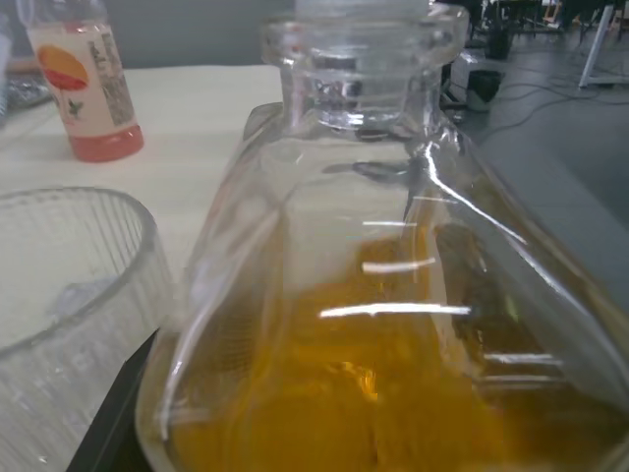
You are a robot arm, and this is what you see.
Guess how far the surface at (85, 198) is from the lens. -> about 12.2 centimeters
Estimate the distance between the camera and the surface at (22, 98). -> about 45.5 centimeters
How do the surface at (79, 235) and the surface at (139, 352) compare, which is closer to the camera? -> the surface at (139, 352)
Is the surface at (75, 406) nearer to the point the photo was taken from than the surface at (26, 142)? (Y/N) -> Y
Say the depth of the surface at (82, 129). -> about 33.1 centimeters
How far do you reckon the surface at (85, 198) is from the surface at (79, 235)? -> about 1.3 centimeters
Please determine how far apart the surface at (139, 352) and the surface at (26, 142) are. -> about 43.0 centimeters
